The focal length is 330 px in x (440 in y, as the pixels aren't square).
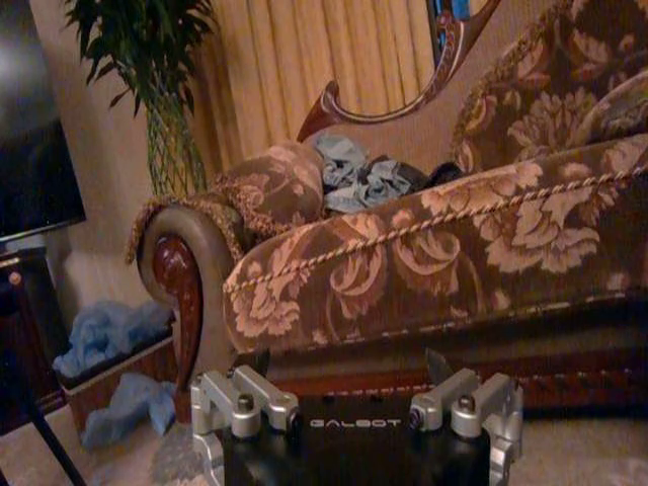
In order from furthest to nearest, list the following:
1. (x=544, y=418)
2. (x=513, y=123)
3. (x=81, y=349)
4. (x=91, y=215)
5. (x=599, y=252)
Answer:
(x=91, y=215) → (x=81, y=349) → (x=513, y=123) → (x=544, y=418) → (x=599, y=252)

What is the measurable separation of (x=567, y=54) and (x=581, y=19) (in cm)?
9.2

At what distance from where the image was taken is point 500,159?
44.82 inches

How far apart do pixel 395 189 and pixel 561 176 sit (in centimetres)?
68.4

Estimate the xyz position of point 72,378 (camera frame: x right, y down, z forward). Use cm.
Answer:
(-103.7, 39.2, 133.2)

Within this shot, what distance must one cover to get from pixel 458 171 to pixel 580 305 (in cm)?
68.2

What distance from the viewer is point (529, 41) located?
117.5cm

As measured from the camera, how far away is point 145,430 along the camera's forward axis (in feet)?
4.175

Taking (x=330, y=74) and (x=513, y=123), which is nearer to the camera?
(x=513, y=123)

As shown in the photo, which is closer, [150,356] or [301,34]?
[150,356]

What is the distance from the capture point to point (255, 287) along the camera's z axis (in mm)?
830

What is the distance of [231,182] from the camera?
3.238 ft

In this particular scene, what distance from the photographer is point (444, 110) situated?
4.875ft

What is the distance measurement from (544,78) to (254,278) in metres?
1.095

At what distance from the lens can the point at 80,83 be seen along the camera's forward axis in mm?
2134

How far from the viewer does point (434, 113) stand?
1.509 meters

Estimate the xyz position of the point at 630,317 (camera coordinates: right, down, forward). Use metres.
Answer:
(0.613, 0.102, 0.660)

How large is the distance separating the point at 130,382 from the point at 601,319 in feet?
5.032

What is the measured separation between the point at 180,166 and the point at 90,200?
716mm

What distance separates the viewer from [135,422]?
4.284 feet

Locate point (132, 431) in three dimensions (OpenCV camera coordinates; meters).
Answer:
(-0.772, 0.541, 1.298)

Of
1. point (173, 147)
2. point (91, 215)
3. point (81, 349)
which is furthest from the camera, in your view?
point (91, 215)

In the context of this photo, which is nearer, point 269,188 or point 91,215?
point 269,188
